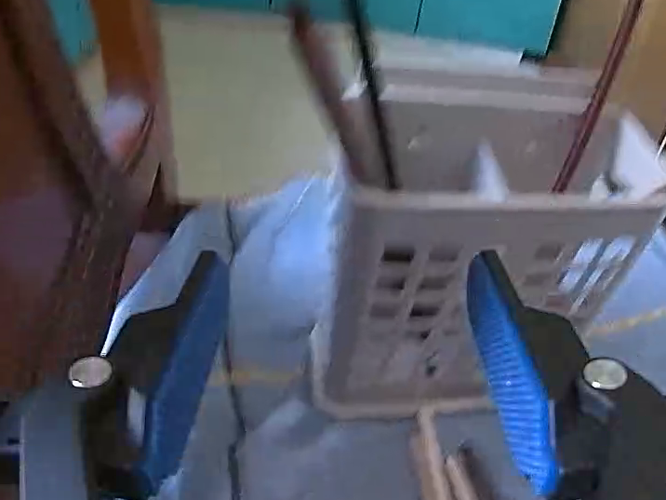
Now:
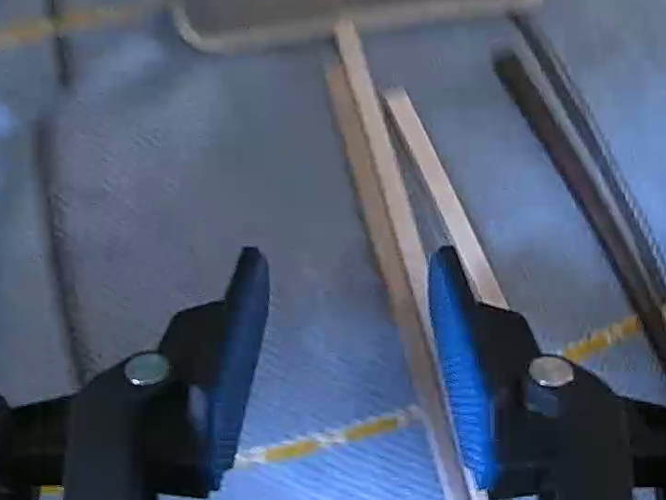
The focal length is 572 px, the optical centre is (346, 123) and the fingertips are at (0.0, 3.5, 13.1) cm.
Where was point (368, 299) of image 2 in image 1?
out of view
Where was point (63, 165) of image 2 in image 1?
[245, 478]
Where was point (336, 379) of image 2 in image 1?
out of view
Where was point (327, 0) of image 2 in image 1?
[416, 393]
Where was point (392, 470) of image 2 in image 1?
out of view
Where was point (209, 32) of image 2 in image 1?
[338, 403]
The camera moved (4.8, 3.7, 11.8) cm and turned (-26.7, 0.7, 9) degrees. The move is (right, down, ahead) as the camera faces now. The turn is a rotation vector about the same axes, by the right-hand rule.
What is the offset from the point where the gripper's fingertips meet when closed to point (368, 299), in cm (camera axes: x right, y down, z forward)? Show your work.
Match in image 1: out of view, so can't triangulate
Estimated depth ≈ 14.0 cm
Right of the camera ≈ 0.6 cm
Down from the camera ≈ 4.5 cm
From the fingertips = (right, down, depth) - fingertips = (0.6, 4.5, 14.0) - (0.0, 3.5, 13.1) = (0.6, 1.0, 0.9) cm
If I closed now, would that point be between the fingertips? maybe
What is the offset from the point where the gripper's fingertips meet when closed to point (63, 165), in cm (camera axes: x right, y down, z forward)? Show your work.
Match in image 1: (245, 478)
Lens distortion: too large to triangulate
Estimated depth ≈ 15.1 cm
Right of the camera ≈ -8.2 cm
Down from the camera ≈ 1.2 cm
From the fingertips = (right, down, depth) - fingertips = (-8.2, 1.2, 15.1) - (0.0, 3.5, 13.1) = (-8.2, -2.3, 2.0) cm
If I closed now, would that point be between the fingertips? no
